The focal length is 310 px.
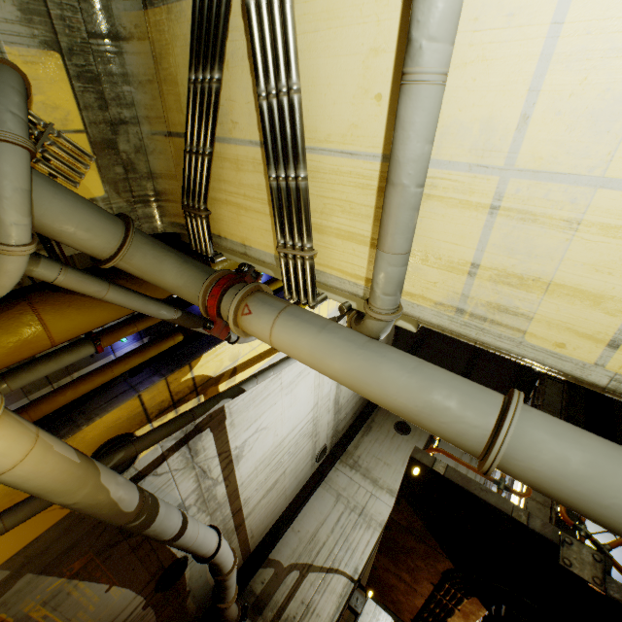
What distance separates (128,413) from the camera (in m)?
4.96

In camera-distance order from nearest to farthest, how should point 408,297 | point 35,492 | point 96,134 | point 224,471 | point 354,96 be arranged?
point 354,96 < point 408,297 < point 35,492 < point 96,134 < point 224,471

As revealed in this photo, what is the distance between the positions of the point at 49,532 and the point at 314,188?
20.0 ft

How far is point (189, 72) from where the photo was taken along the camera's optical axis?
286 centimetres

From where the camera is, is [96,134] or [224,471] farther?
[224,471]

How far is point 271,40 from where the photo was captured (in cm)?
226

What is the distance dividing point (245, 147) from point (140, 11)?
171 cm

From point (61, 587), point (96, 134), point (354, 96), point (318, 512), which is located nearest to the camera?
point (354, 96)

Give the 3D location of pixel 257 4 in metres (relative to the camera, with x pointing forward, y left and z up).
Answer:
(2.17, 0.38, 2.14)

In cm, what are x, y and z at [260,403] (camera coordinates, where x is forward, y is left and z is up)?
(807, 130, -241)

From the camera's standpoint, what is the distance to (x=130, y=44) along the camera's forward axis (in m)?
3.21

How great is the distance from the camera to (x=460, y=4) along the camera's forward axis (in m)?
1.54

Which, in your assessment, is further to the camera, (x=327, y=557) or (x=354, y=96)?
(x=327, y=557)

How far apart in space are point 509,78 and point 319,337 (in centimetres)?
211

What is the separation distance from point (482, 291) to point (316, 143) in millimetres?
1717

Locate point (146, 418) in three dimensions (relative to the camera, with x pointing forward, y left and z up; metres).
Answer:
(5.27, 2.79, -1.82)

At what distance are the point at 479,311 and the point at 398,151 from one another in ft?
4.16

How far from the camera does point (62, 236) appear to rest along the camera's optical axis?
2.92 m

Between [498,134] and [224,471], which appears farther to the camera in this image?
[224,471]

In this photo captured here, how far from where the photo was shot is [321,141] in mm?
2479

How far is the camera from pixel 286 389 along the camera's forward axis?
8.90 meters

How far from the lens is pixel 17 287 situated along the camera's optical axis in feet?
12.0

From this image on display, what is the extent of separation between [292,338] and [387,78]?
2092 millimetres
